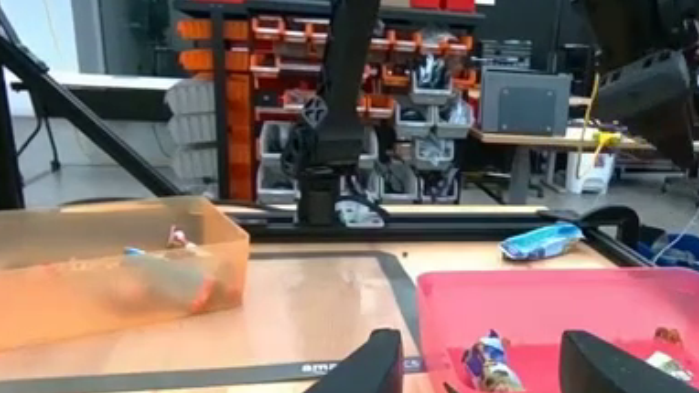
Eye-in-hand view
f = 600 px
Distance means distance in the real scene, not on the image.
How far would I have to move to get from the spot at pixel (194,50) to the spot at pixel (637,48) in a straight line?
2.59 m
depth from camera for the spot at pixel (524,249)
0.70 m
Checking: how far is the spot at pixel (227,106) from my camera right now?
2.68 m
